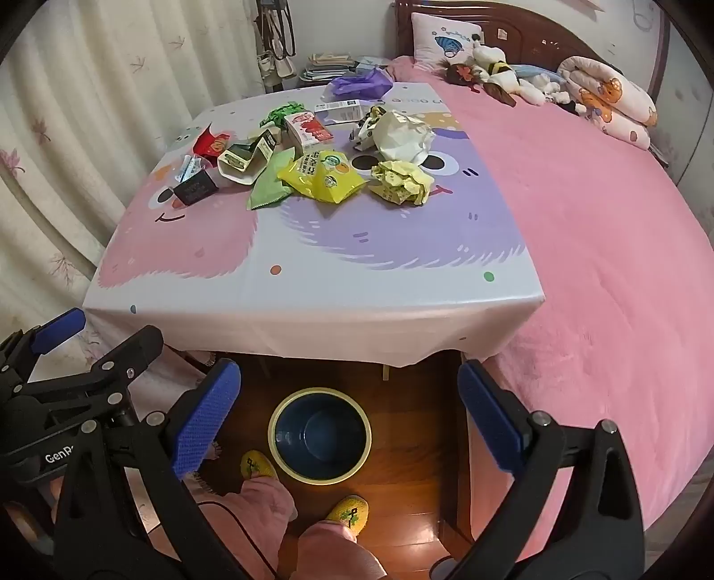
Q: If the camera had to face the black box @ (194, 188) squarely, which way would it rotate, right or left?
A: left
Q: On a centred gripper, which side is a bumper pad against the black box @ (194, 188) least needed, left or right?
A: right
